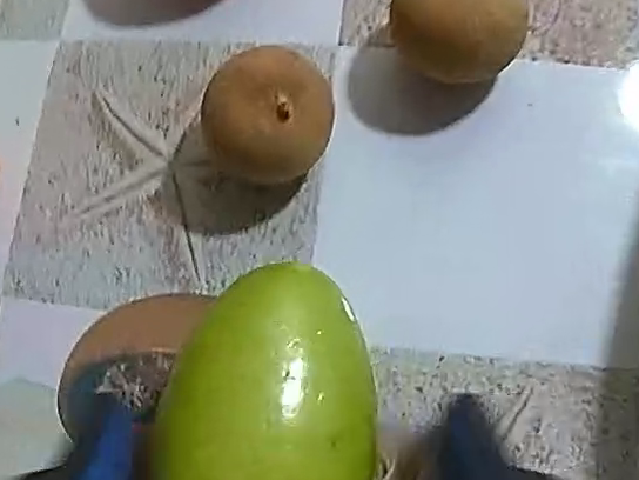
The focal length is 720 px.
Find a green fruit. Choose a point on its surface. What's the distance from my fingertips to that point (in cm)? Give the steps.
Where the fingertips would meet: pixel (284, 425), depth ≈ 12.9 cm
Green fruit: pixel (266, 412), depth ≈ 10.2 cm
Forward = object depth - fingertip depth = 10.2 - 12.9 = -2.7 cm
Right of the fingertips ≈ -0.3 cm
Down from the fingertips ≈ -1.0 cm
Distance = √(forward² + right² + down²) = √((-2.7)² + (-0.3)² + (-1.0)²) = 2.9 cm
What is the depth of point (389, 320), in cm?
13.4
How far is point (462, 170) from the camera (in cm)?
13.8
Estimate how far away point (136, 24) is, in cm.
16.0
